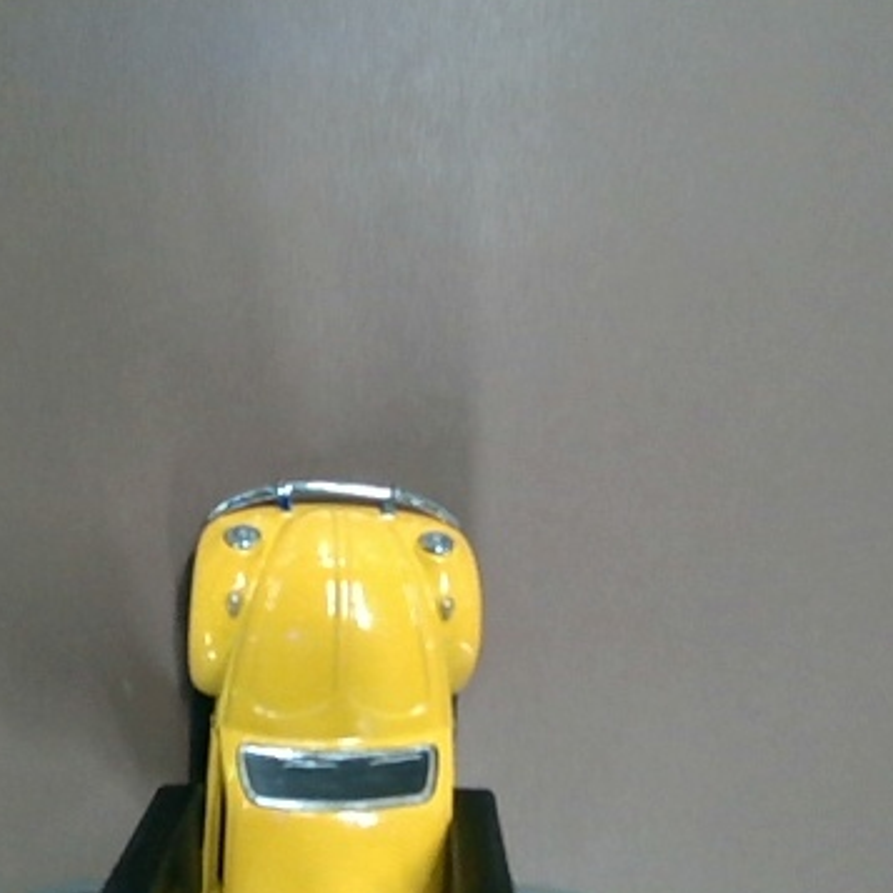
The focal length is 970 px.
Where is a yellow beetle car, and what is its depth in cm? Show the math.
Location: (333, 606)
Endpoints: (206, 783), (451, 786)
Size in pixels = √((451 − 206)² + (786 − 783)²) = 245 px
True size ≈ 3.5 cm
Depth = focal length × true size ÷ size in pixels = 970 × 3.5 ÷ 245 = 13.9 cm
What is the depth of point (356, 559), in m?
0.139
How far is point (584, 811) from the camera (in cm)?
18.0
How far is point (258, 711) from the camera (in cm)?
13.6
